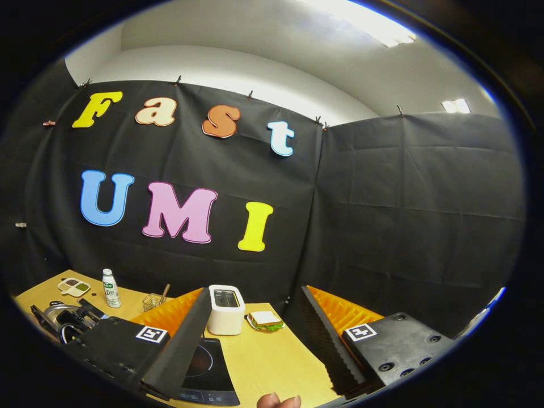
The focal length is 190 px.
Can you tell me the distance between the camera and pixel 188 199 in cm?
88.2

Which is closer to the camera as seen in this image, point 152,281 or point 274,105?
point 152,281

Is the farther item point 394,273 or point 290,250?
point 290,250

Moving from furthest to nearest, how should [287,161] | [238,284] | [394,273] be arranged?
[287,161] → [238,284] → [394,273]

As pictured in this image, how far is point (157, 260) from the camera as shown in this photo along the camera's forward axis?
78.2cm

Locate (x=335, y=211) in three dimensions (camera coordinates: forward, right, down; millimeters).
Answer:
(1112, 402, 49)

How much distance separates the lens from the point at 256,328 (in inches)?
21.51

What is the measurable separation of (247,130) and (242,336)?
1231mm

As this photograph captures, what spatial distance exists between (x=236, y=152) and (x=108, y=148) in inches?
30.36

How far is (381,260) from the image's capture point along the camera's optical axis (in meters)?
0.79

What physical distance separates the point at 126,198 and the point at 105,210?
0.505ft

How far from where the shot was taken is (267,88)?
4.450 ft

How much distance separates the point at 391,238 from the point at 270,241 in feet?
2.28

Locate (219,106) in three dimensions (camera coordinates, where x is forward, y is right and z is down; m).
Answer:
(0.996, -0.326, -0.725)

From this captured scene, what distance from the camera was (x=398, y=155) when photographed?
886mm

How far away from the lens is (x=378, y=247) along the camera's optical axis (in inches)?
32.62

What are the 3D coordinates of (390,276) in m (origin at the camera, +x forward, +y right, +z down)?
(0.714, 0.605, 0.403)

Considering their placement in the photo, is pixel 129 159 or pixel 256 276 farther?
pixel 256 276

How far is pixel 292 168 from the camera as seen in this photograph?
119.1 centimetres

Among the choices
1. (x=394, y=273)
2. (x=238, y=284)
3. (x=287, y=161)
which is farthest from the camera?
(x=287, y=161)

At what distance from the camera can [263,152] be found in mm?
1103

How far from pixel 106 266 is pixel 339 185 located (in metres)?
1.54

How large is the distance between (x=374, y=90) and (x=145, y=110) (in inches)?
109.06
